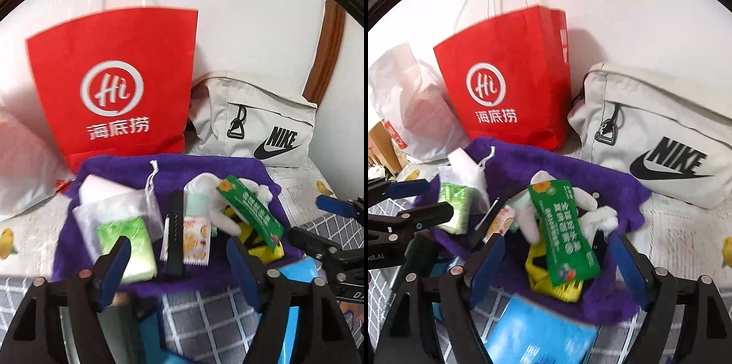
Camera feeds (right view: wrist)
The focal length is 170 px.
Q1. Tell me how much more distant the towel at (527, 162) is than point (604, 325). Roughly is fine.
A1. Just about 172mm.

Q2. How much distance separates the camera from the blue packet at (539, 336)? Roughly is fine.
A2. Approximately 104mm.

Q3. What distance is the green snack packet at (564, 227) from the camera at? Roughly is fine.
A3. The camera is 185mm from the green snack packet at (564, 227).

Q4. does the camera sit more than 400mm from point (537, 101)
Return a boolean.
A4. False

